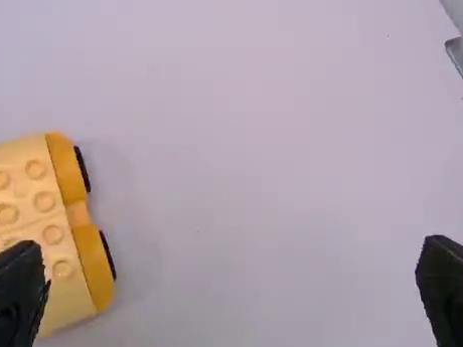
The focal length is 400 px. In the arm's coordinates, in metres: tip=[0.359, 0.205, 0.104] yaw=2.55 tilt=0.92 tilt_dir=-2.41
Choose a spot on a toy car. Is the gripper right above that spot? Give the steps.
Toy car: at (20, 189)
Spot straight below the gripper: (158, 280)
Gap right in the picture ≈ -0.070 m
Gap up in the picture ≈ 0.036 m
Picture right, in the arm's axes = (cos(yaw), sin(yaw)) = (cos(2.55), sin(2.55)) = (-0.830, 0.558)
Picture up, in the arm's axes = (-sin(yaw), cos(yaw)) = (-0.558, -0.830)
Move = gap right × picture right + gap up × picture up = -0.070 × (-0.830, 0.558) + 0.036 × (-0.558, -0.830) = (0.038, -0.069) m
Goal = tip + move = (0.359, 0.205) + (0.038, -0.069) = (0.397, 0.136) m
Distance to move = √(0.038² + (-0.069)²) = 0.079 m
Lined up (within 0.02 m)? 0.079 ≥ 0.02, so no
